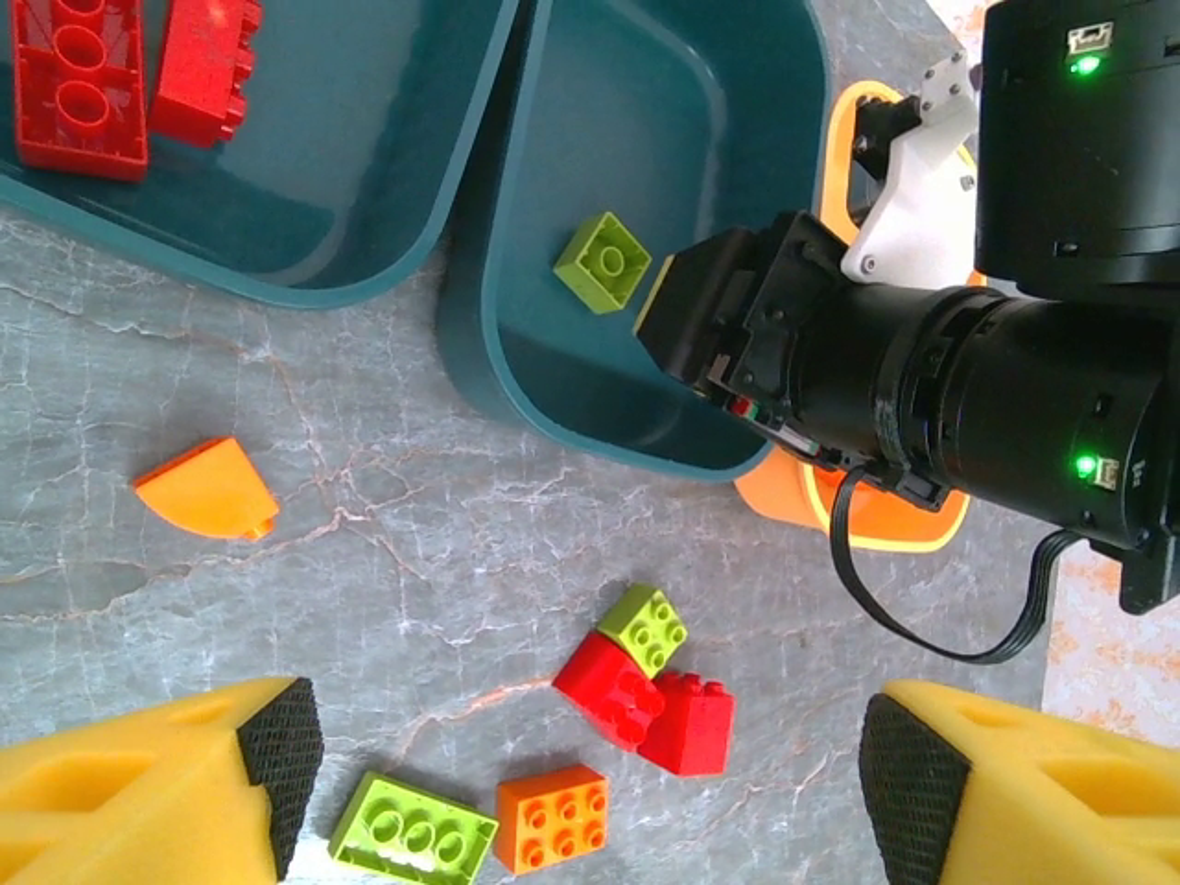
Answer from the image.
With focus locked on the red lego located at x=603, y=683, does the orange lego located at x=211, y=493 sit in front of the focus or behind the focus?

In front of the focus

If the photo were rotated 180 degrees, would the green lego located at x=603, y=266 be to the left or right of the orange lego located at x=211, y=493?

Left

If a crop box centered on the orange lego located at x=211, y=493 were slid until it was centered on the green lego located at x=603, y=266, would it slide right or left?

Right

